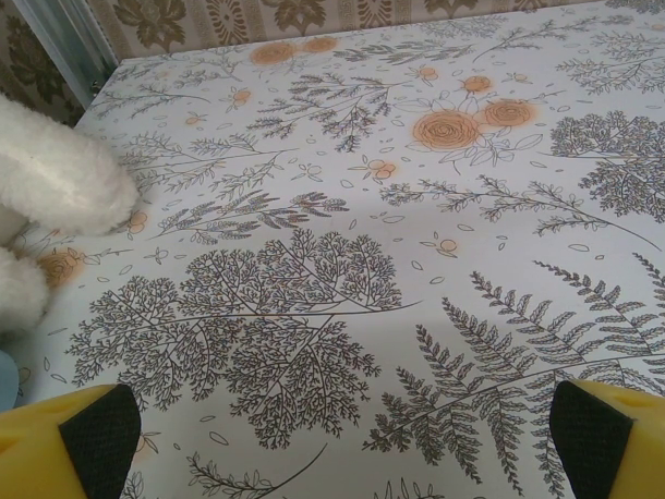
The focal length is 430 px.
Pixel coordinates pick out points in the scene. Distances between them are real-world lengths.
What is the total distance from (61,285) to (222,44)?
1.003 ft

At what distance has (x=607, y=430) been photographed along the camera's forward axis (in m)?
0.075

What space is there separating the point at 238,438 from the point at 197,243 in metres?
0.108

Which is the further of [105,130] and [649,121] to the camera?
[105,130]

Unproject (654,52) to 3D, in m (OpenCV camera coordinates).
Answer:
(0.220, -0.135, 0.286)

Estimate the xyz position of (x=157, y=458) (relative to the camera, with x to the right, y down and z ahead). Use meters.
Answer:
(-0.066, 0.079, 0.161)

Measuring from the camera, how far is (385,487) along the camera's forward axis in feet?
0.472

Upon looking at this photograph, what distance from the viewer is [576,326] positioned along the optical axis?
0.170 meters

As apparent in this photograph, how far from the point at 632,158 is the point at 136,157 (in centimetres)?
30.3

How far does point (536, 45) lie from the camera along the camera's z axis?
31.3 centimetres

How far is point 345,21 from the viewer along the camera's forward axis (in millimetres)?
404

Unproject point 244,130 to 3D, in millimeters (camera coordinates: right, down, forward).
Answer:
(-60, -82, 292)

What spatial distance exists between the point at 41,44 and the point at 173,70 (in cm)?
13.5

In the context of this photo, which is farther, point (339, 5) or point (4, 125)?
point (339, 5)

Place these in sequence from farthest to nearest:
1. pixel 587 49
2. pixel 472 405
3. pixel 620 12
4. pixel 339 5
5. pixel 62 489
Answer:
pixel 339 5 > pixel 620 12 > pixel 587 49 > pixel 472 405 > pixel 62 489

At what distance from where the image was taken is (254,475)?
152 mm

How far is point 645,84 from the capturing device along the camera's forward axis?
0.869ft

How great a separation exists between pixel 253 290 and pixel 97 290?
0.084m

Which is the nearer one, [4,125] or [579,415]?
[579,415]

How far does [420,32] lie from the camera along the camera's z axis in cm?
34.9

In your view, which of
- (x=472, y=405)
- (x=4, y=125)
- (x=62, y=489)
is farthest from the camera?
(x=4, y=125)

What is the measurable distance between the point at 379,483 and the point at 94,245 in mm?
195

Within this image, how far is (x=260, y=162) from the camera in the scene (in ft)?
0.874
